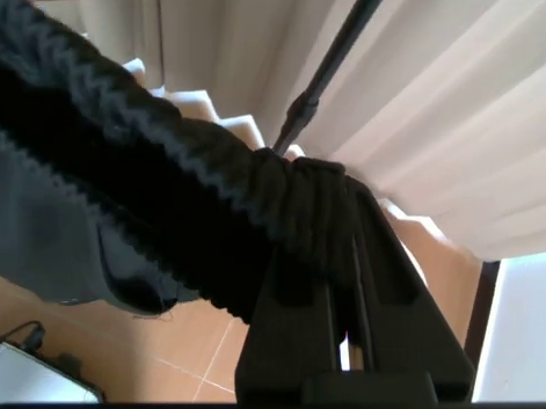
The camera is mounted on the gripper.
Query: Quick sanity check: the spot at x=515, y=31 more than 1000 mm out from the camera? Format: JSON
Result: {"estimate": false}
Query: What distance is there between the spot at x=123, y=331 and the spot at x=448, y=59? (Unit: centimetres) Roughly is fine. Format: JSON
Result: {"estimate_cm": 110}
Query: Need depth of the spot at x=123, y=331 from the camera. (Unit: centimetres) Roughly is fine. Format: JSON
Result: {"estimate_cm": 112}
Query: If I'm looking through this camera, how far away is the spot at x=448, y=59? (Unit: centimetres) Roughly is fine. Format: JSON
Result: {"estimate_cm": 78}
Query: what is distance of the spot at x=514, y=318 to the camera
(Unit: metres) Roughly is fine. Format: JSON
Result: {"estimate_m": 1.22}
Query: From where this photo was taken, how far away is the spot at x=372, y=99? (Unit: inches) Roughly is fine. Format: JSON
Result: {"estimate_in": 38}
